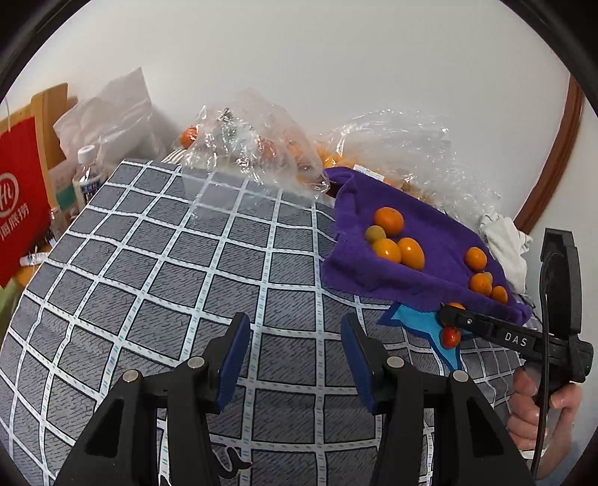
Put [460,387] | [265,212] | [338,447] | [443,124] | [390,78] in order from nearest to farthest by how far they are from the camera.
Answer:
[460,387], [338,447], [265,212], [390,78], [443,124]

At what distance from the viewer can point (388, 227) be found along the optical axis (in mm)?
268

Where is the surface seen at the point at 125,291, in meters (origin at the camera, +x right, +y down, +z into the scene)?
(-0.118, 0.022, 0.127)

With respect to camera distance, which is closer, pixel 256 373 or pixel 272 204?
pixel 256 373

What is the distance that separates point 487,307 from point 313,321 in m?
0.234

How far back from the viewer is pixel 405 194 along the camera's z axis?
1.122ft

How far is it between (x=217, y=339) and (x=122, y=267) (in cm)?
11.4

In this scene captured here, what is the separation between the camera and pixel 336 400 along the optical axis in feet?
0.407

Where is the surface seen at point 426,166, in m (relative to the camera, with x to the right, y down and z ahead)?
(0.280, -0.199, 0.404)

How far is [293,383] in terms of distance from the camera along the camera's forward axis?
0.414 ft

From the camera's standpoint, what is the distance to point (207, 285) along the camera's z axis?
15.9cm

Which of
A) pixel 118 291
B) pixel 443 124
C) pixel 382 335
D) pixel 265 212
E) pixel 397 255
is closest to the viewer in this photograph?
pixel 118 291

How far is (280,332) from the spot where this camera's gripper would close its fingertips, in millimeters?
27

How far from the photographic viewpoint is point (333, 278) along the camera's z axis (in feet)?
0.618

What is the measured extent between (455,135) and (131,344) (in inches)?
25.55

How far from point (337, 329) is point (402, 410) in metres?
0.109

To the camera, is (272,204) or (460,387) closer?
(460,387)

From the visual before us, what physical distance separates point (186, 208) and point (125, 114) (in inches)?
10.39

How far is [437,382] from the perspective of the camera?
64 millimetres

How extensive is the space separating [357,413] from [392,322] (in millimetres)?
91

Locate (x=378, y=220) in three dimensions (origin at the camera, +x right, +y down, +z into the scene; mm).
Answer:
(104, -49, 273)

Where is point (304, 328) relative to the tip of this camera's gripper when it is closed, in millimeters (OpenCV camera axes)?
(7, 13, 26)

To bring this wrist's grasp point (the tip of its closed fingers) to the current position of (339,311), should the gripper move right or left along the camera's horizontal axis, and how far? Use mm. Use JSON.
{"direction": "right", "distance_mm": 35}

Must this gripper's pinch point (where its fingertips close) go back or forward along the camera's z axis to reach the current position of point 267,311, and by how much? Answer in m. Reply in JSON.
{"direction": "forward", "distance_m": 0.029}

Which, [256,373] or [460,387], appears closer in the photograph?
[460,387]

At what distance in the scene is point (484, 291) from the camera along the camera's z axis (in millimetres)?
244

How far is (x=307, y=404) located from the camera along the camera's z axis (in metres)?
0.119
